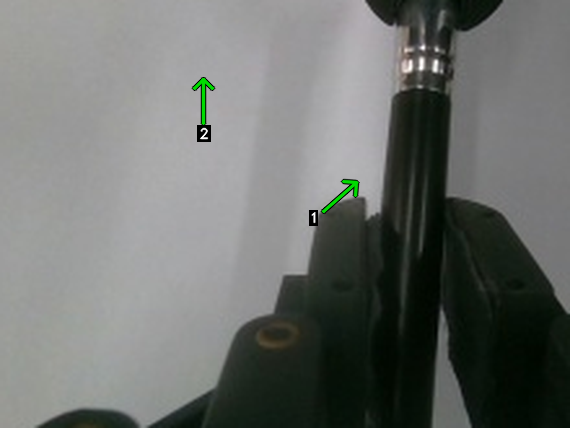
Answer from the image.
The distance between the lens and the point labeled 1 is 16.8 cm.
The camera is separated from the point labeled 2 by 18.2 cm.
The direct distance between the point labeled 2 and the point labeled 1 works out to 5.9 cm.
